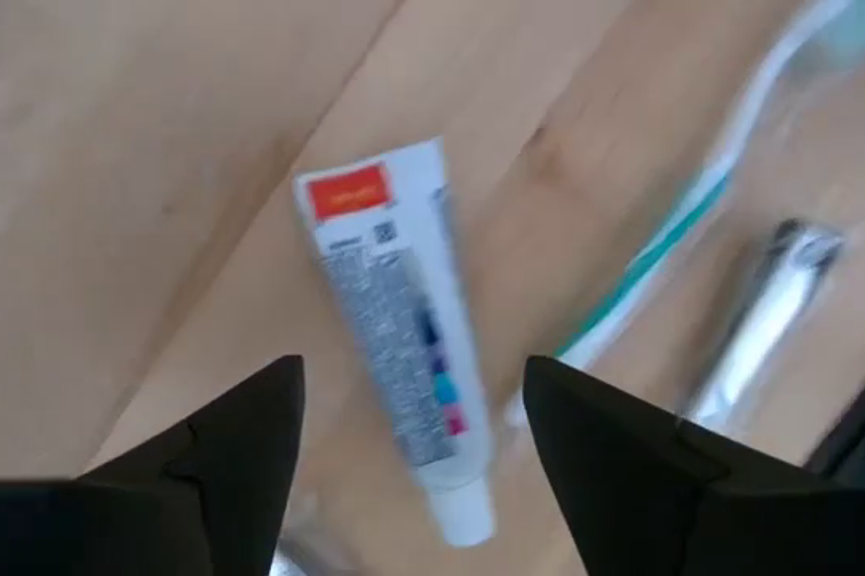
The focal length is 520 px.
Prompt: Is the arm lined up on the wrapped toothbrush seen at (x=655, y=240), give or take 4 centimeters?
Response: No.

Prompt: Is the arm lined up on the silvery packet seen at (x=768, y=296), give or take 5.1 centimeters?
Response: No.

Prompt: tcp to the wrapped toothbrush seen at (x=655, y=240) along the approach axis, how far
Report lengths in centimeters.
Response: 4.3 centimeters or so.

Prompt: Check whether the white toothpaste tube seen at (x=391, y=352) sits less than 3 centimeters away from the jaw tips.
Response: Yes.

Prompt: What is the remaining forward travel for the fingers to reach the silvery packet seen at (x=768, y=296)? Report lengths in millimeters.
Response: Roughly 38 millimeters ahead of the tips.

